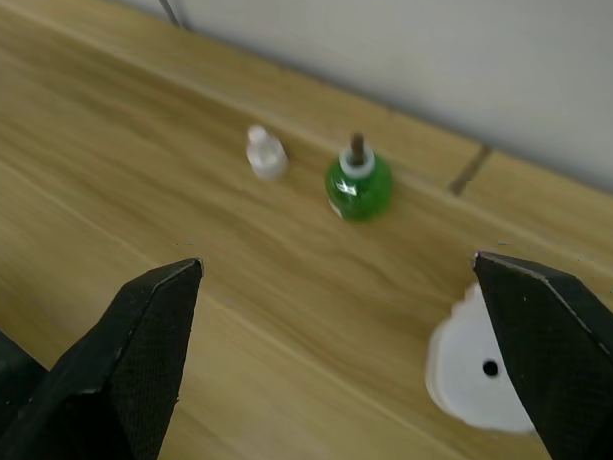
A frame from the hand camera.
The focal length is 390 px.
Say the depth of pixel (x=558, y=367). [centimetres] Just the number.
6.8
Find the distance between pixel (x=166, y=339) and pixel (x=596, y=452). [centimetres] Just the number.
7.6
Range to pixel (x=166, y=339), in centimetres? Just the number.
7.5
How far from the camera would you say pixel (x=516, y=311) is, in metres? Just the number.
0.082
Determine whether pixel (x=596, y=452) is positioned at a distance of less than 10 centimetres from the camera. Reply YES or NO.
YES
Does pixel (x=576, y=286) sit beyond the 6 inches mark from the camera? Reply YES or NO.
NO
